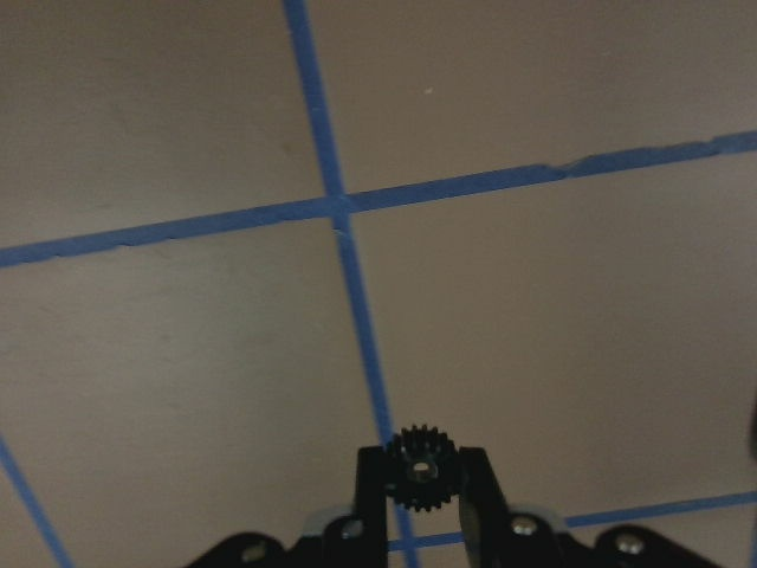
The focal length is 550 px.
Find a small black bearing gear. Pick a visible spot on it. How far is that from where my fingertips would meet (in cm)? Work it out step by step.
Where the fingertips would meet: pixel (421, 482), depth ≈ 16.0 cm
Small black bearing gear: pixel (424, 464), depth ≈ 16.4 cm
Ahead = object depth - fingertip depth = 16.4 - 16.0 = 0.4 cm
Right of the fingertips ≈ 0.1 cm
Down from the fingertips ≈ -0.4 cm
Distance = √(ahead² + right² + down²) = √(0.4² + 0.1² + (-0.4)²) = 0.6 cm
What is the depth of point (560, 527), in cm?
36.7
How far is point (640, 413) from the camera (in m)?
0.33
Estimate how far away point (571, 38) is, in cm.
25.0
